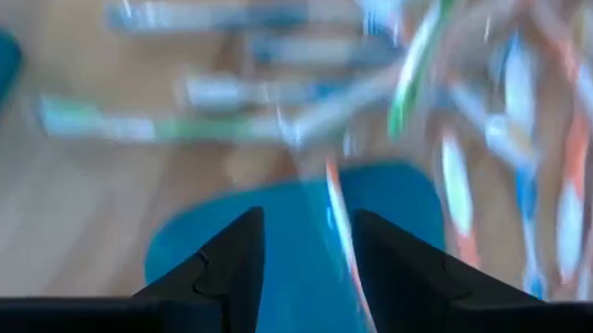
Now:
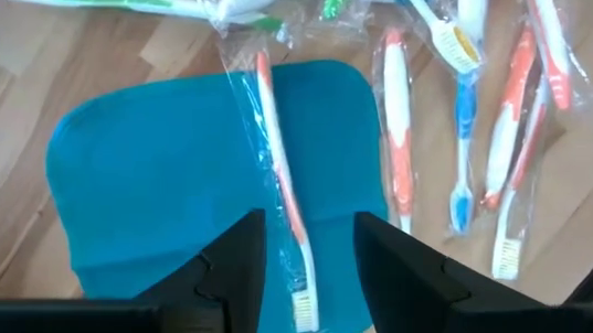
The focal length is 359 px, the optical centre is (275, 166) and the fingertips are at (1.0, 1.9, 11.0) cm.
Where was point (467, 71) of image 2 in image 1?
[524, 158]
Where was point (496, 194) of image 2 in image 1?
[571, 273]
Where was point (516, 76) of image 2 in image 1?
[573, 158]
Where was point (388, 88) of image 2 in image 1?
[448, 182]
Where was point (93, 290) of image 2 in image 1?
out of view
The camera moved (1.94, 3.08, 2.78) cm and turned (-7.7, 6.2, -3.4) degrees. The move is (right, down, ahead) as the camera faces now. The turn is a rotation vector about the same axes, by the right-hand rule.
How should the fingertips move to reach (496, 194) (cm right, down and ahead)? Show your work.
In image 1: (571, 273)
Lens distortion: small
With the camera's turn undone = (571, 273) rotated by (7.7, -6.2, 3.4) degrees = (499, 231)
Parallax in y = 231 − 194 = 37 px
Pixels from centre = 231 − 166 = 65 px
Depth = (focal length × move down − pixels from centre × move ahead) ÷ parallax = (359 × 3.08 − 65 × 2.78) ÷ 37 = (1105.72 − 180.7) ÷ 37 = 925.02 ÷ 37 = 25.0 cm
Right of the camera ≈ 15.6 cm
Down from the camera ≈ 2.0 cm
From the fingertips = (right, down, depth) − fingertips = (15.6, 2.0, 25.0) − (1.0, 1.9, 11.0) = (14.6, 0.1, 14.0) cm
Would the fingertips close on that exact spot? no
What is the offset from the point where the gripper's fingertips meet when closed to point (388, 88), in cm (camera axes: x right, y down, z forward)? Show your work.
In image 1: (448, 182)
Lens distortion: small
With the camera's turn undone = (448, 182) rotated by (7.7, -6.2, 3.4) degrees = (403, 143)
Parallax in y = 143 − 88 = 55 px
Pixels from centre = 143 − 166 = -23 px
Depth = (focal length × move down − pixels from centre × move ahead) ÷ parallax = (359 × 3.08 − (-23) × 2.78) ÷ 55 = (1105.72 − (-63.94)) ÷ 55 = 1169.66 ÷ 55 = 21.3 cm
Right of the camera = (x − centre x) × depth ÷ focal length = (388 − 275) × 21.3 ÷ 359 = 6.7 cm
Down from the camera = (y − centre y) × depth ÷ focal length = (88 − 166) × 21.3 ÷ 359 = -4.6 cm
From the fingertips = (right, down, depth) − fingertips = (6.7, -4.6, 21.3) − (1.0, 1.9, 11.0) = (5.7, -6.5, 10.3) cm
Would the fingertips close on that exact spot? no
